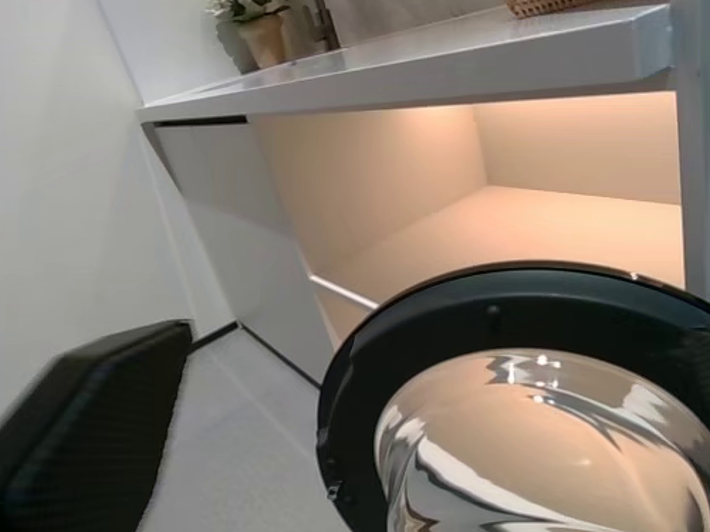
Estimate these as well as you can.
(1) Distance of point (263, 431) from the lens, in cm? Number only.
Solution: 135.1
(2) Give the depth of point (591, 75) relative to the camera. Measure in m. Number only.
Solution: 0.379
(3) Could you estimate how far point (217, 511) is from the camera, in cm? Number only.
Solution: 115.0
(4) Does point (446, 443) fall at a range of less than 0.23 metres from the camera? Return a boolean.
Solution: false
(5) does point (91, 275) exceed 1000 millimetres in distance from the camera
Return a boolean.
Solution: true
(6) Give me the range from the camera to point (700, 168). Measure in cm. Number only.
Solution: 38.3
